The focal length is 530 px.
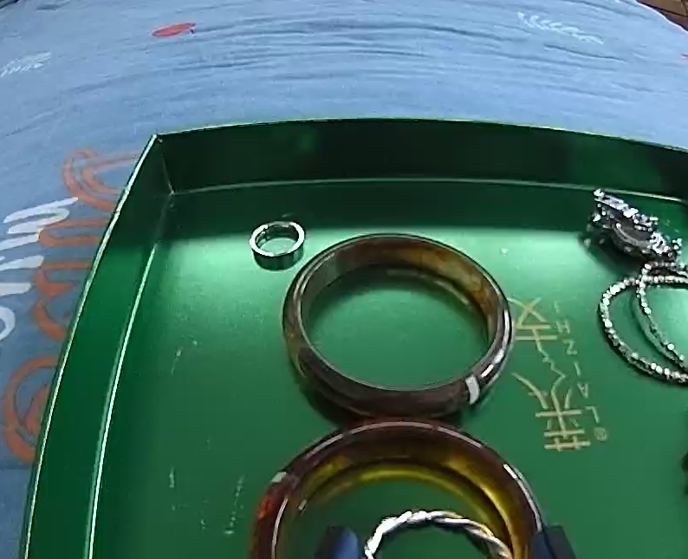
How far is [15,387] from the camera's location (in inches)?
6.72

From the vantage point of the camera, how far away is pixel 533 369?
0.168 m

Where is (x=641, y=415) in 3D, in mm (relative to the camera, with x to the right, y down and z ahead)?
(99, 43, 153)

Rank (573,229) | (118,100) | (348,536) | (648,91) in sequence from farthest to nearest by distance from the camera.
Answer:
1. (648,91)
2. (118,100)
3. (573,229)
4. (348,536)

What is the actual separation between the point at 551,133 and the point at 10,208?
282 mm

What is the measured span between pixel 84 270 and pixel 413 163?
151 mm

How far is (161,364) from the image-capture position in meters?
0.175

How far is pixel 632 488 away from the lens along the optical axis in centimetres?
13.5

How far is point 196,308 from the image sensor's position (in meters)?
0.192

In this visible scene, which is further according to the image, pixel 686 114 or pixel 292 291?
pixel 686 114

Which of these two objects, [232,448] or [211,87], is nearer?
[232,448]

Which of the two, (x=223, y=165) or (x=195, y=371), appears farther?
(x=223, y=165)

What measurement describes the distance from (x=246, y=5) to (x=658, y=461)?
561 millimetres

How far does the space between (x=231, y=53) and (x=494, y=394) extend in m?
0.351

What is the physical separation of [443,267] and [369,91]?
0.183 meters

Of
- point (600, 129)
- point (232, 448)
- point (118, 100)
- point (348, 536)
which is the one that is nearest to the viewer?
point (348, 536)

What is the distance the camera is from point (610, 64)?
16.79 inches

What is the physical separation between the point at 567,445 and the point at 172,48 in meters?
0.437

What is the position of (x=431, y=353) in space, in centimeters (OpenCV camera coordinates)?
(2.9, 2.4, 17.3)

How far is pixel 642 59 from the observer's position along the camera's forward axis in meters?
0.461

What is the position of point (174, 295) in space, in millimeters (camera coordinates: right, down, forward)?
(-65, 4, 197)

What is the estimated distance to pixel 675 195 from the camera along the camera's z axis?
242 millimetres

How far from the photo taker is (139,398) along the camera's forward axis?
0.165 m
